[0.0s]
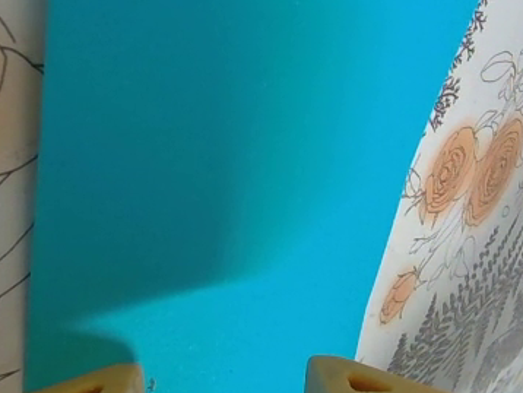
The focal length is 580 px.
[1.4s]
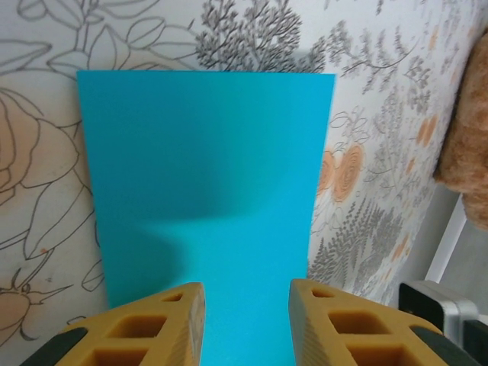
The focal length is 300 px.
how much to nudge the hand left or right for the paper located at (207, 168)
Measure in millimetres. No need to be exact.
Left: 11 mm

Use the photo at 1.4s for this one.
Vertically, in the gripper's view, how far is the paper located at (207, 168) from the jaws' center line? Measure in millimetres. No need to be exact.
Up: 40 mm

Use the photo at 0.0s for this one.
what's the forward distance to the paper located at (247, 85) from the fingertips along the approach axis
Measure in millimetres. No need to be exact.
11 mm

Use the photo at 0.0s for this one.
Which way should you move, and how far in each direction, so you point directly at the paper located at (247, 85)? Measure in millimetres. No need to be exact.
Right: 3 mm, up: 47 mm

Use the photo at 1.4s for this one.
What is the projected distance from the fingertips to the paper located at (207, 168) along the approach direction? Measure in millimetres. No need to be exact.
7 mm

